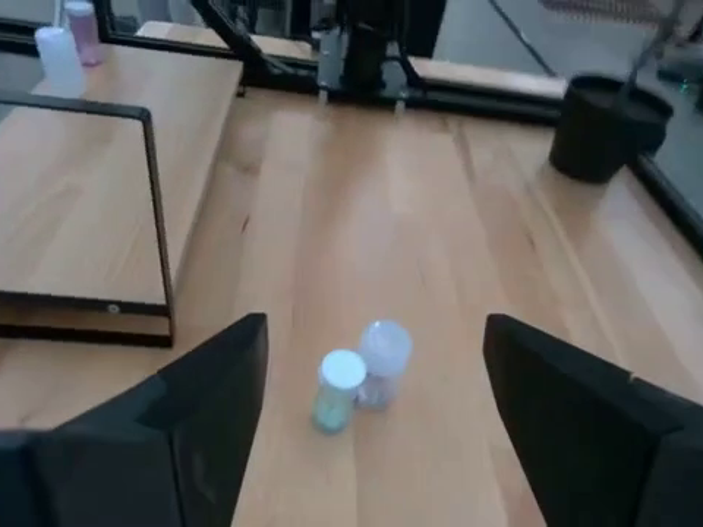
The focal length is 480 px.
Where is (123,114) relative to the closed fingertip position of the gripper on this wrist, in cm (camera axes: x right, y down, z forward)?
(-11.5, -8.9, 11.0)

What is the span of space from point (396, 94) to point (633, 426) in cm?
64.1

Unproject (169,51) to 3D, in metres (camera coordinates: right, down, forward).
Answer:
(-0.250, -0.290, 0.635)

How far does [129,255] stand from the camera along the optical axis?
332mm

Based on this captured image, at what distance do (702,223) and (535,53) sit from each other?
3065 millimetres

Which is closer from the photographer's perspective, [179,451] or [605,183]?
[179,451]

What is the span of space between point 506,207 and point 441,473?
1.073 ft

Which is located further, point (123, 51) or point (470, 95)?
point (470, 95)

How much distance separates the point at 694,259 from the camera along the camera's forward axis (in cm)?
52.3

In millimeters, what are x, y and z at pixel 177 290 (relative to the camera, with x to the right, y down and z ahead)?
(-140, 22, 375)

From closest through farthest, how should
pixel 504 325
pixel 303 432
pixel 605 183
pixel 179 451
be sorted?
pixel 179 451 < pixel 504 325 < pixel 303 432 < pixel 605 183

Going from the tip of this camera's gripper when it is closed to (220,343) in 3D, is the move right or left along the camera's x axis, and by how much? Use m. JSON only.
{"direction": "left", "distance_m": 0.031}

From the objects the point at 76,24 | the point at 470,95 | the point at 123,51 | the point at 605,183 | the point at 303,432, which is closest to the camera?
the point at 303,432

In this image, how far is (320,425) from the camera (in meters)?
0.313

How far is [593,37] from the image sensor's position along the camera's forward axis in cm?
371.6

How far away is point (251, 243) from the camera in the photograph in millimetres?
427

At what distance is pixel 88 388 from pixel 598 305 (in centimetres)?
42.8

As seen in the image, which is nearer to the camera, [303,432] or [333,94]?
[303,432]

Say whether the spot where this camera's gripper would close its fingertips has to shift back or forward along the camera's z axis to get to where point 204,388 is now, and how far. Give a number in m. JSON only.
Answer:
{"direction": "back", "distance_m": 0.039}

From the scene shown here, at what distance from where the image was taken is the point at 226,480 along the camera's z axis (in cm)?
8.1

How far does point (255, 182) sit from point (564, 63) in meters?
3.264

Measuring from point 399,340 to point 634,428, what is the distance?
235 millimetres

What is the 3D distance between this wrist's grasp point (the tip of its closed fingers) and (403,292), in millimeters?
309

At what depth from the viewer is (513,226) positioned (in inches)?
20.23

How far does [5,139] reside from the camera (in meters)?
0.402

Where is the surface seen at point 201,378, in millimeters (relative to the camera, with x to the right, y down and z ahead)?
(-24, 18, 74)

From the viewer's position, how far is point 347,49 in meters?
0.635
